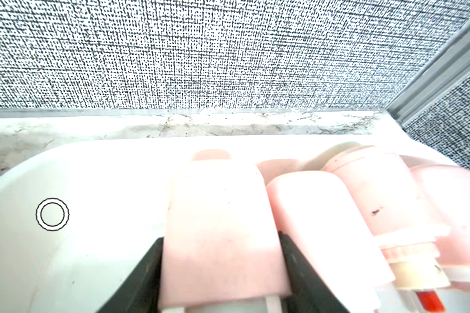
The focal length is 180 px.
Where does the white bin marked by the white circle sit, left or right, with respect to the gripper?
left
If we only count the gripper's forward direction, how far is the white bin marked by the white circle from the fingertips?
1.2 in
